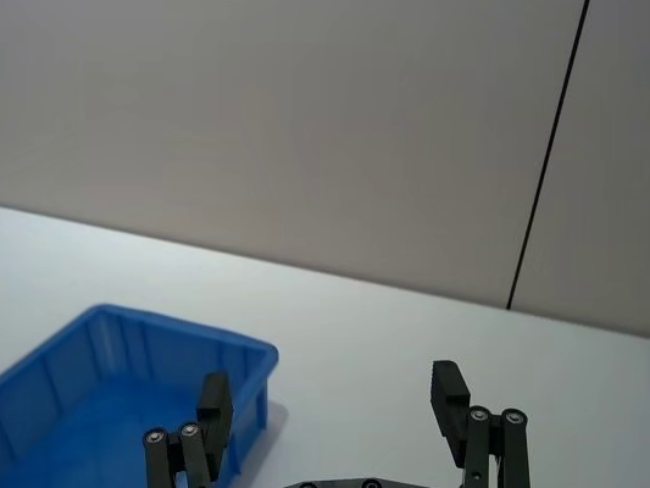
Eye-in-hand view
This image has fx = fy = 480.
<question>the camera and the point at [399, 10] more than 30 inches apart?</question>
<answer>nope</answer>
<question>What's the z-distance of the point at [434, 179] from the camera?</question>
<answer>52.7 centimeters</answer>
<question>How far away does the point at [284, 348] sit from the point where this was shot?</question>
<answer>48.3 centimeters</answer>
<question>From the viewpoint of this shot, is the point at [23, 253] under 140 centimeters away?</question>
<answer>yep</answer>
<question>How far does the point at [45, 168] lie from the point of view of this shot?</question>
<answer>70.7 centimeters</answer>
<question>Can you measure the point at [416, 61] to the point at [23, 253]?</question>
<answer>55.2 centimeters</answer>
